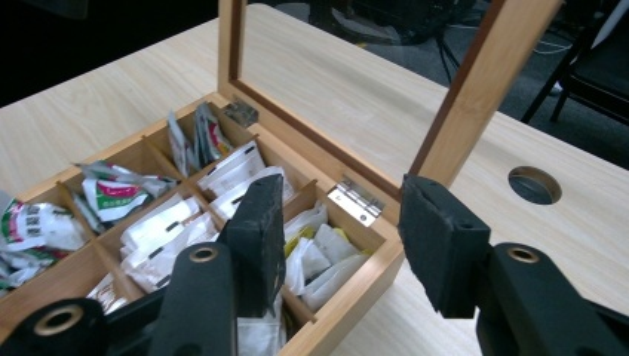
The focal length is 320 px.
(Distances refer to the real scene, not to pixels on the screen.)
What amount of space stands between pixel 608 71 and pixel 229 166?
3.266 feet

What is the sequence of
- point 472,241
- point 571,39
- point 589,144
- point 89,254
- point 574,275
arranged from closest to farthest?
1. point 472,241
2. point 89,254
3. point 574,275
4. point 589,144
5. point 571,39

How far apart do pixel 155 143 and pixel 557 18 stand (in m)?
2.24

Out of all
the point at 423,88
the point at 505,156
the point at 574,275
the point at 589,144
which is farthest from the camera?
the point at 589,144

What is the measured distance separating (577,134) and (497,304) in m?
1.51

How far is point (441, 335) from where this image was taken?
0.789 feet

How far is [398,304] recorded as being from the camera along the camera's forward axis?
0.26 metres

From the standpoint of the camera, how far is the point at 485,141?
14.45 inches

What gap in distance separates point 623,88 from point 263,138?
92.9 centimetres

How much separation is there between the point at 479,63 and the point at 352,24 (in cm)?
8.8

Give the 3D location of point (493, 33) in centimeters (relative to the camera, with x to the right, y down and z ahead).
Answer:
(8.0, -6.4, 14.2)

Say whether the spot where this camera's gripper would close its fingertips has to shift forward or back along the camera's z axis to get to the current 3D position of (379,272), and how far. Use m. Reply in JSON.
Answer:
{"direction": "forward", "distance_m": 0.083}

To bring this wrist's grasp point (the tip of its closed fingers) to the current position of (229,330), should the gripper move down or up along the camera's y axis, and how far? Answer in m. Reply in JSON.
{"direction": "down", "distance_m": 0.017}

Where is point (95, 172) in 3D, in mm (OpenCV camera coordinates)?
(-168, -4, 247)

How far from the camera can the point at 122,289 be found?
0.19m

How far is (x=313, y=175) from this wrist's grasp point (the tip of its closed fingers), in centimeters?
13.1

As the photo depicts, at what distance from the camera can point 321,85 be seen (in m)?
0.24

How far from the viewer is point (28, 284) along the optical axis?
19.6cm

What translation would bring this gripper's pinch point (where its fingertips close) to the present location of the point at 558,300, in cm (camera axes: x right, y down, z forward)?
(3.2, 1.4, -5.9)

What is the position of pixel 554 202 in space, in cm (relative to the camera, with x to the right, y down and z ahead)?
(23.9, 2.5, 31.9)

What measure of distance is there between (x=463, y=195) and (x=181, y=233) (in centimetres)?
26.1

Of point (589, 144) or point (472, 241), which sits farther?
point (589, 144)

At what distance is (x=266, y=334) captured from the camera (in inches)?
7.43

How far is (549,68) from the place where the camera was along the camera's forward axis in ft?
4.91

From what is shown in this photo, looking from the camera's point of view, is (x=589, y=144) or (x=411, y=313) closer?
(x=411, y=313)

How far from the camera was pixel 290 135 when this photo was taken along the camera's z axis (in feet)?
0.86

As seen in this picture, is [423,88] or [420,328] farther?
[420,328]
